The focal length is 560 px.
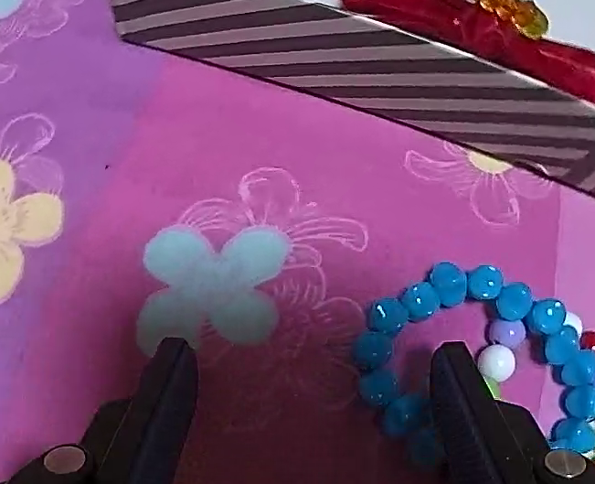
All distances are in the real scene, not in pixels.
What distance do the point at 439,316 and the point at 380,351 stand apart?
2.1cm

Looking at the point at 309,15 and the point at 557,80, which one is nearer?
the point at 309,15

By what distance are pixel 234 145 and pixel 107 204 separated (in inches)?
1.52

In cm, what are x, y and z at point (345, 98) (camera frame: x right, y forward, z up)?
(1.4, 15.9, 4.1)

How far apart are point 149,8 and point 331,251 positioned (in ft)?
0.280

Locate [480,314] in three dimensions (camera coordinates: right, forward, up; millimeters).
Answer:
(48, 142, -19)

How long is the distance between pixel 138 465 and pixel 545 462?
6.3 centimetres

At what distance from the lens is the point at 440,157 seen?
16.0cm

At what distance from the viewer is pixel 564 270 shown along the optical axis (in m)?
0.150

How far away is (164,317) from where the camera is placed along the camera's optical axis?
133 mm

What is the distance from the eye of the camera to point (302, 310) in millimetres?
138

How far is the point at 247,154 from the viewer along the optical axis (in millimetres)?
154

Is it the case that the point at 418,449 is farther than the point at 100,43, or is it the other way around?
the point at 100,43

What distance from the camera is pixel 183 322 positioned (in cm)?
13.3

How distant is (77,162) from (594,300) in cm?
15.2

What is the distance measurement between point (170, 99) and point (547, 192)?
0.383ft

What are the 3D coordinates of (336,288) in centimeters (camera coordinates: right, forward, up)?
(1.0, 14.1, -1.2)

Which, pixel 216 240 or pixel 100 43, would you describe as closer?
pixel 216 240

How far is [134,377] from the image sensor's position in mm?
126

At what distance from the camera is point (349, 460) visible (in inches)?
4.88

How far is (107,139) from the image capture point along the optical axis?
0.151 metres
